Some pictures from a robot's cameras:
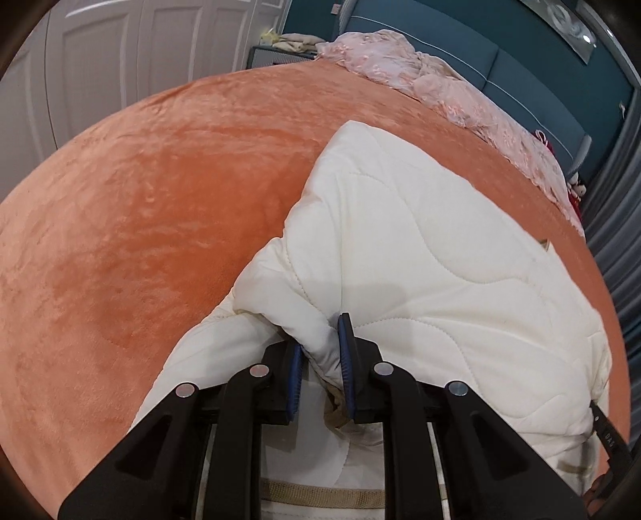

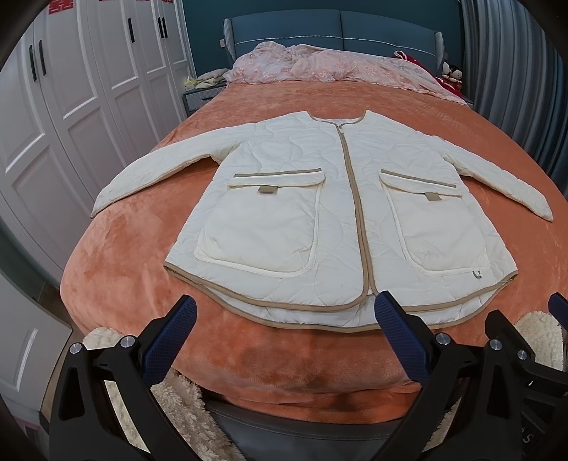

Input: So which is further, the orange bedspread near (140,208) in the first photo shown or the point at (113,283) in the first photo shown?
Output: The orange bedspread near (140,208) in the first photo shown
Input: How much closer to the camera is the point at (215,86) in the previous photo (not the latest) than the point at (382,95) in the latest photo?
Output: 55.3 centimeters
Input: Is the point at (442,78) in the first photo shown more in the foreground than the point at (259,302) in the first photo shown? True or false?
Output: False
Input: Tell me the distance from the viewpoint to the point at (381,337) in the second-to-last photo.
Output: 11.8 centimeters
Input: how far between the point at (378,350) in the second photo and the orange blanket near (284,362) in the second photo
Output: 10.0 centimeters
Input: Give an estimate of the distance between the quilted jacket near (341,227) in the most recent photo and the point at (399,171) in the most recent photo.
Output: 19.4 centimeters
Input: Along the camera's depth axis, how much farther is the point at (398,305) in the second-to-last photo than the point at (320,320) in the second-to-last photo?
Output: 2.6 centimeters
